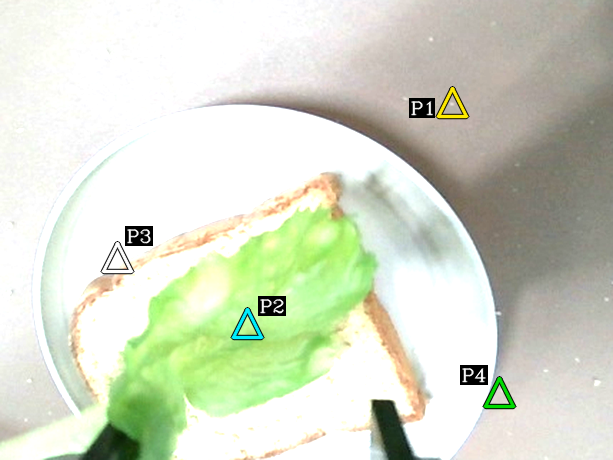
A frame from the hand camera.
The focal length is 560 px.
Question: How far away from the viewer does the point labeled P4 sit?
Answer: 10.1 in

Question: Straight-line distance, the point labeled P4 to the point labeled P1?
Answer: 5.3 in

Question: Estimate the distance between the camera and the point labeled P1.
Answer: 8.5 in

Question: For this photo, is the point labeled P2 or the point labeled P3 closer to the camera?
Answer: the point labeled P2

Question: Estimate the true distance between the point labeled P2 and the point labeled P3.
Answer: 4.7 in

